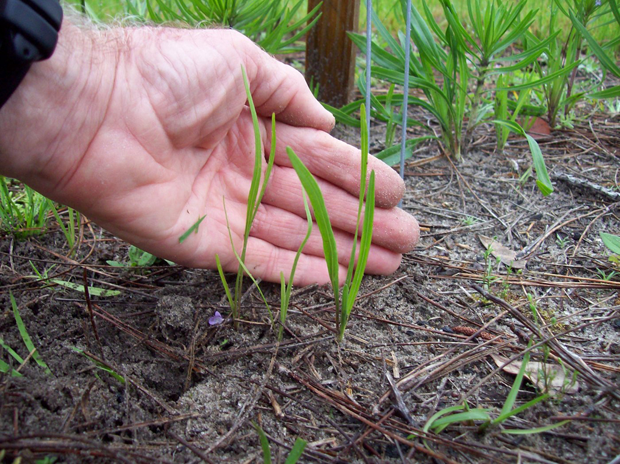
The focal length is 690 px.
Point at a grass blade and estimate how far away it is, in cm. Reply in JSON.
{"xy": [319, 221], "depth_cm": 33.2}
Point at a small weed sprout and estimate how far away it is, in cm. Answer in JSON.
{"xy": [250, 208], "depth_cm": 35.6}
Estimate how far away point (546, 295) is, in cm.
39.9
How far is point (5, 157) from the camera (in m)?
0.34
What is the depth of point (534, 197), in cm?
49.6
